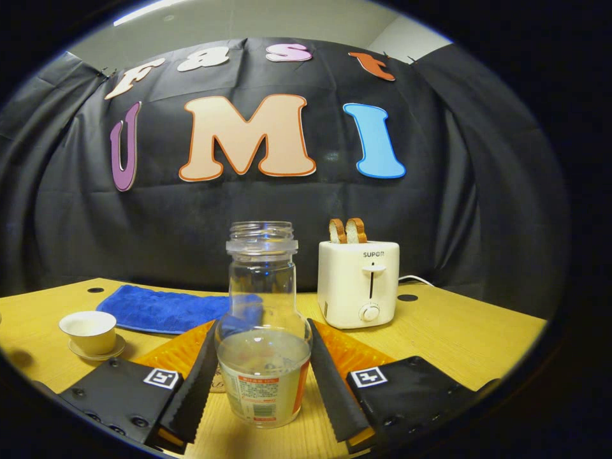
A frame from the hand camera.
In terms of distance to the camera, between the white toaster at <359, 282> and the spot at pixel <135, 274> the larger belongs to the spot at pixel <135, 274>.
Comparing how far the spot at pixel <414, 291> and the spot at pixel <143, 293> are from the camera, the nearer is the spot at pixel <143, 293>.
The estimated depth of the spot at pixel <272, 137> from the camera is 50.9 cm.
From the viewpoint of this photo, the spot at pixel <438, 234> is 59.1 cm away.
From the camera's viewpoint, the farther of the spot at pixel <231, 370> and the spot at pixel <430, 157> is the spot at pixel <430, 157>.
Measured in 3D, the distance from the white toaster at <359, 282> to the spot at pixel <430, 157> is 58.9 cm.
